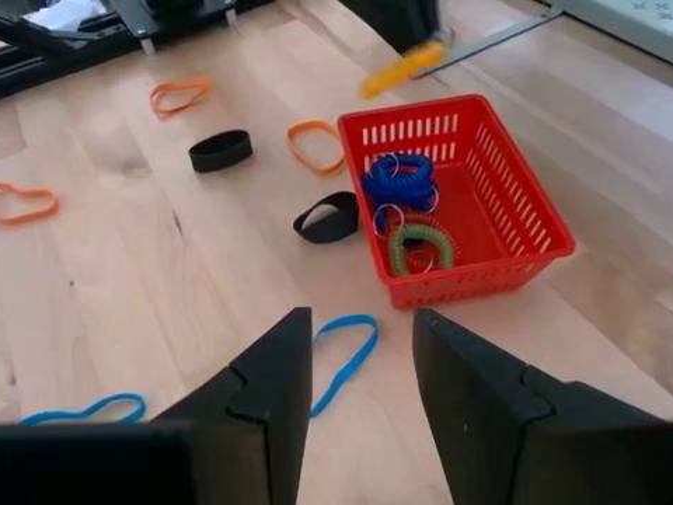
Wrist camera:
(1) The surface at x=202, y=133 is how far from the camera? Tell me briefly.
Solution: Around 43 cm.
(2) For the surface at x=212, y=335 and the surface at x=281, y=484, which is farther from the camera? Answer in a sentence.
Solution: The surface at x=212, y=335, it's more distant.
(3) checking depth order, the surface at x=525, y=178 or the surface at x=160, y=180 nearer the camera? Answer in a sentence.
Solution: The nearer one is the surface at x=525, y=178.
(4) Is the surface at x=6, y=393 or the surface at x=138, y=185 the nearer one? Answer in a sentence.
Solution: I'd say the surface at x=6, y=393.
(5) how far between the surface at x=138, y=185 and the surface at x=212, y=335
Answer in a sentence.
Solution: I'd say 17 cm.
